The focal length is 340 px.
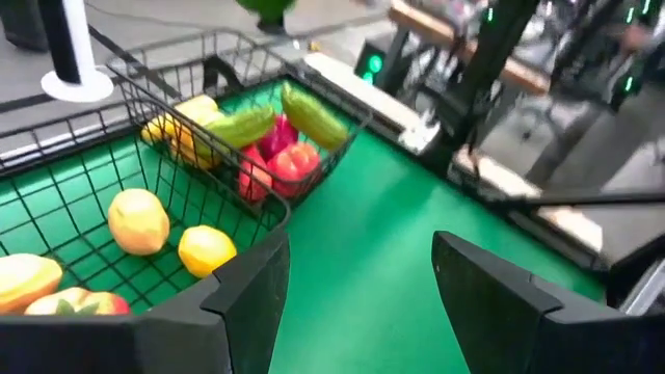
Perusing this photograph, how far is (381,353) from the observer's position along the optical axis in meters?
0.378

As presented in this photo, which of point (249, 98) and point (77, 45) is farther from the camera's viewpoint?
point (77, 45)

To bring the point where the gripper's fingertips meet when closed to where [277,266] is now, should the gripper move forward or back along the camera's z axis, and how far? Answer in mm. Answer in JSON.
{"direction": "back", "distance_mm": 20}

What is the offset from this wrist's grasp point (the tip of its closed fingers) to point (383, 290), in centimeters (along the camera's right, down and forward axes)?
(5.4, 11.1, 32.6)

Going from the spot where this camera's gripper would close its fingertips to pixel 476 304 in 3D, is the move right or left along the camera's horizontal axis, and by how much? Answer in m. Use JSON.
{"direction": "right", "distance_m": 0.024}

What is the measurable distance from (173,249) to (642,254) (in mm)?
684

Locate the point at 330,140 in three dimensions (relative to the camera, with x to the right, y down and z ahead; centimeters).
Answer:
(-0.5, -7.0, 48.0)

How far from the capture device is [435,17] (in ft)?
5.163

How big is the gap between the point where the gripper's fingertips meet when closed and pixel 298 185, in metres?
0.312

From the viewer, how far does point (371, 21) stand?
3937mm

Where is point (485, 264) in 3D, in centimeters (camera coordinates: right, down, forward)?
(3.6, 1.8, 7.9)

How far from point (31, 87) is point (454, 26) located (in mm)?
2059

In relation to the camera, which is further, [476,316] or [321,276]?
[321,276]

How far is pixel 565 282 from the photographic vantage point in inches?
21.66

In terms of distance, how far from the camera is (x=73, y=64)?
1634 millimetres

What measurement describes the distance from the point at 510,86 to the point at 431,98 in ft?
3.777

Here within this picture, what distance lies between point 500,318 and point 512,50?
52.9 centimetres

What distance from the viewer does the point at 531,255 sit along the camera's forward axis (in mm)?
573

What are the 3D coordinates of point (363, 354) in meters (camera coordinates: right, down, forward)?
(0.032, 0.182, 0.370)

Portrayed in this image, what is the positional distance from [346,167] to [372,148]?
0.309ft

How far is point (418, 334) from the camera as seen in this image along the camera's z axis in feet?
1.340

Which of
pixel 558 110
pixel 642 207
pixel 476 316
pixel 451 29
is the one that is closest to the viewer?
pixel 476 316

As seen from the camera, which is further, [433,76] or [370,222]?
[433,76]

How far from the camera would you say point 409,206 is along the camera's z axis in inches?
22.30

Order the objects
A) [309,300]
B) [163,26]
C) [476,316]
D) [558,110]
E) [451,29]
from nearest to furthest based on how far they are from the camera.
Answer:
[476,316] < [309,300] < [451,29] < [163,26] < [558,110]

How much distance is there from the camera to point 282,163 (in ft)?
1.426

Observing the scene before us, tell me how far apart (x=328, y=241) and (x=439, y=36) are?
1352 millimetres
